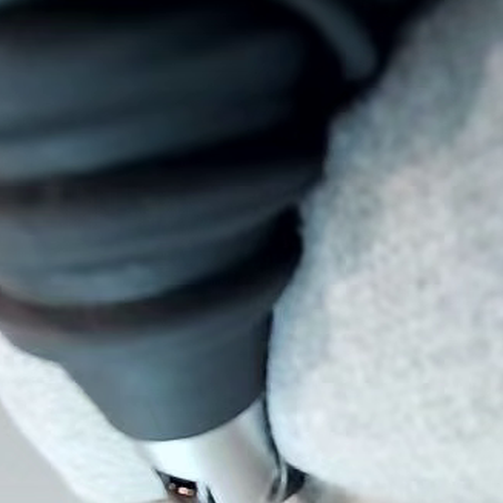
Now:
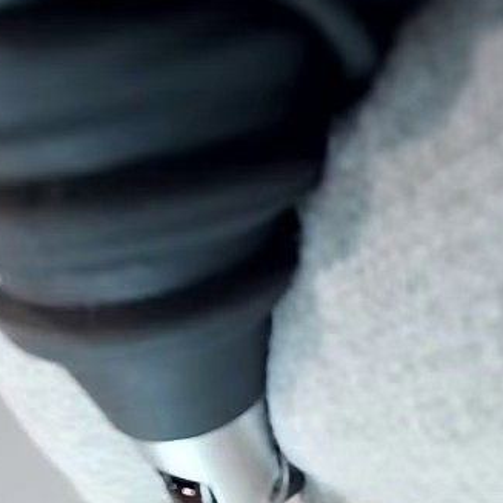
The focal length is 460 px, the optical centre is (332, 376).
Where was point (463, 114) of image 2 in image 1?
moved
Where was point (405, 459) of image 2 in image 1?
moved
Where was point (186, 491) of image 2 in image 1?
on the gripper
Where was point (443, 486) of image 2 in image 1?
moved
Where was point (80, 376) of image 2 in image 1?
on the gripper
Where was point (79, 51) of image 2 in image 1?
on the gripper
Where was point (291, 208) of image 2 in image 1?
on the gripper
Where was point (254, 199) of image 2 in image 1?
on the gripper
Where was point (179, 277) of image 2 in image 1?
on the gripper
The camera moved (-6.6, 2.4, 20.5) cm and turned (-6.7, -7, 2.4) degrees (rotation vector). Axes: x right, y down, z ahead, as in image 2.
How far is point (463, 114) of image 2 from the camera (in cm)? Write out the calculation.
Match in image 1: it moved, so can't triangulate
Depth ≈ 4.8 cm
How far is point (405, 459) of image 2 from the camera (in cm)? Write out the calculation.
Match in image 1: it moved, so can't triangulate
Depth ≈ 6.6 cm
